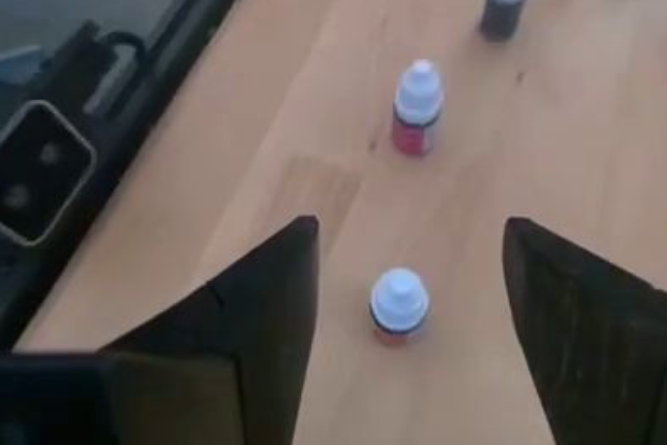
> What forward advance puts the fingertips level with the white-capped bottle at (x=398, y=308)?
4.3 centimetres
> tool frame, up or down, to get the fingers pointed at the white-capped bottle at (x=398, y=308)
down
